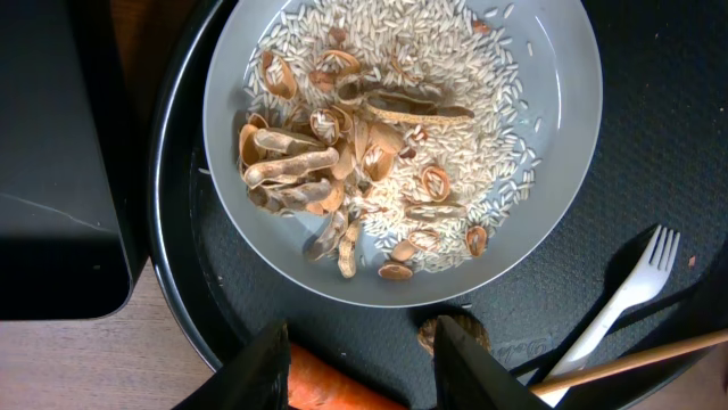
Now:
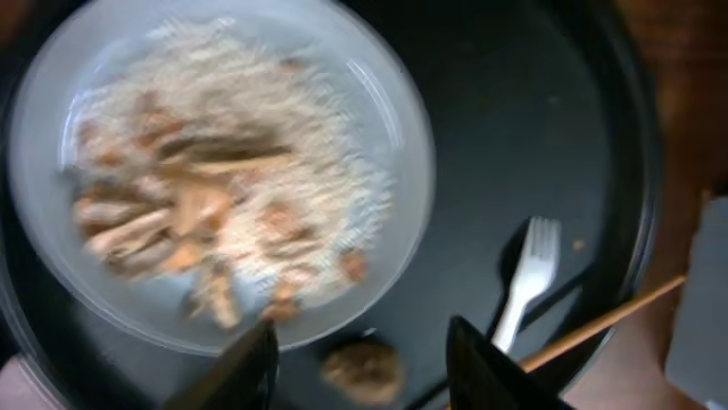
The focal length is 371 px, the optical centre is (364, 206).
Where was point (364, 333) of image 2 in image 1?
[463, 307]
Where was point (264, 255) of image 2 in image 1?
[399, 214]
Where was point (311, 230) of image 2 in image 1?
[452, 197]
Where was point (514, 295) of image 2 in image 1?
[618, 297]
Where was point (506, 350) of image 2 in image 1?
[591, 350]
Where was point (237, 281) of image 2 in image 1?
[362, 235]
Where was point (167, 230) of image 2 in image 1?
[325, 171]
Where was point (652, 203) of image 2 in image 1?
out of view
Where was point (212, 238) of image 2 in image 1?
[367, 187]
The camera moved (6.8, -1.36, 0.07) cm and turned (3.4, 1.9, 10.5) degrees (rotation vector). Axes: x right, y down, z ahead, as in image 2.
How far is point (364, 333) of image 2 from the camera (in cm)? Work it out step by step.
In image 1: (463, 307)
Lens distortion: small
Without the rotation = (463, 307) rotated by (-3.4, -1.9, -10.5) degrees = (470, 311)
Disparity in x = 470 - 364 = 106 px
Pixels from centre = 470 - 364 = 106 px
Depth = (focal length * move right - pixels from centre * move ahead) / disparity = (371 * 6.8 - 106 * 0.07) / 106 = (2522.8 - 7.42) / 106 = 2515.38 / 106 = 23.7 cm
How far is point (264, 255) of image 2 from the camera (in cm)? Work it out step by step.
In image 1: (399, 214)
Lens distortion: small
Without the rotation = (399, 214) rotated by (-3.4, -1.9, -10.5) degrees = (390, 231)
Disparity in x = 390 - 264 = 126 px
Pixels from centre = 390 - 364 = 26 px
Depth = (focal length * move right - pixels from centre * move ahead) / disparity = (371 * 6.8 - 26 * 0.07) / 126 = (2522.8 - 1.82) / 126 = 2520.98 / 126 = 20.0 cm
